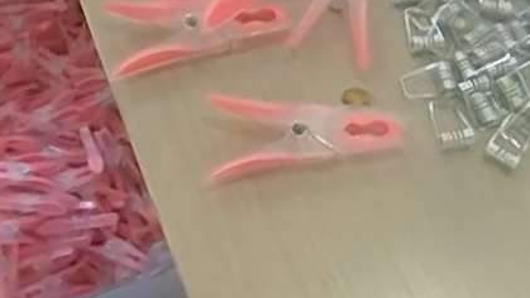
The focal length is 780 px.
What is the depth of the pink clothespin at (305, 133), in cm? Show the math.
Opposite edges: (211, 178), (403, 129)
Physical size ~ 8.0 cm
Size in pixels = sqrt((403 - 211)**2 + (178 - 129)**2) = 198 px
Depth = focal length * physical size / size in pixels = 780 * 8.0 / 198 = 31.5 cm
